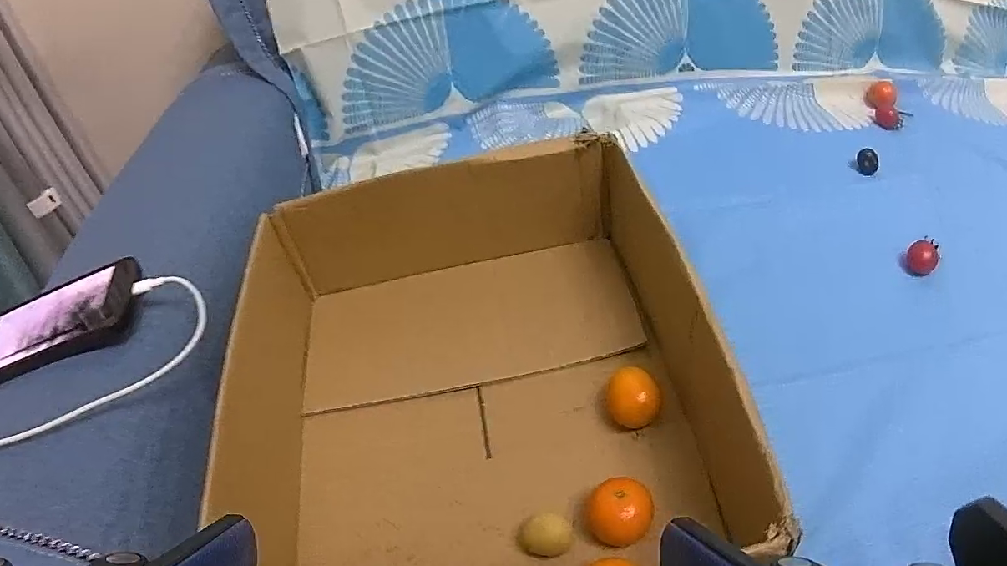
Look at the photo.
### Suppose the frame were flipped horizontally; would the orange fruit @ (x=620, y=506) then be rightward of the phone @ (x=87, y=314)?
no

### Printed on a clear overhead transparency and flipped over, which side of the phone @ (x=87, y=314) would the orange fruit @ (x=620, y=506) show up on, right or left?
left

